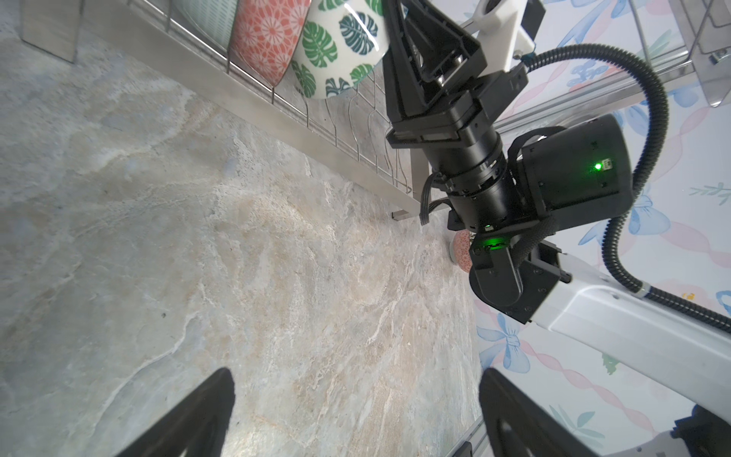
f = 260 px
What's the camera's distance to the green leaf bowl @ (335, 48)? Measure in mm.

Maybe 173 mm.

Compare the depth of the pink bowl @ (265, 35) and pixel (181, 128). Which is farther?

Pixel (181, 128).

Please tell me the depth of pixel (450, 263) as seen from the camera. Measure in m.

The camera is 0.605 m from pixel (450, 263).

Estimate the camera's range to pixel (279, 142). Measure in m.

Close to 0.268 m.

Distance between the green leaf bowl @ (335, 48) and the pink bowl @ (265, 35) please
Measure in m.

I'd say 0.045 m.

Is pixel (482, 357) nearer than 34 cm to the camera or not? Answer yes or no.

no

